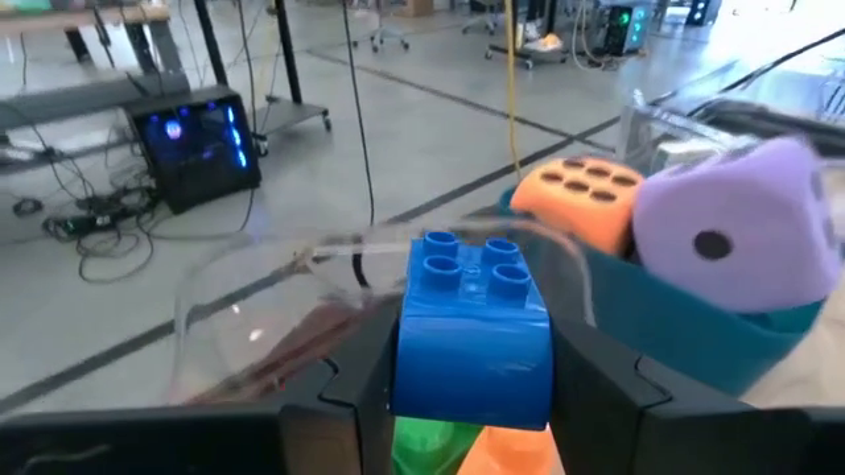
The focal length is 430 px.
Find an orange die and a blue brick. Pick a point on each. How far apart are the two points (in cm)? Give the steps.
Orange die: pixel (576, 191), depth ≈ 27.8 cm
Blue brick: pixel (473, 350), depth ≈ 8.4 cm
Offset in the image plane ≈ 10.4 cm
Depth offset = 27.8 − 8.4 = 19.4 cm
Straight-line distance = √(offset in the image plane² + depth offset²) = √(10.4² + 19.4²) = 22.0 cm
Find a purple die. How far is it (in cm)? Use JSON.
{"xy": [734, 236], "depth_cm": 20.9}
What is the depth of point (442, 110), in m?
3.203
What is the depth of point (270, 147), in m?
2.701
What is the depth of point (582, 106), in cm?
324.0
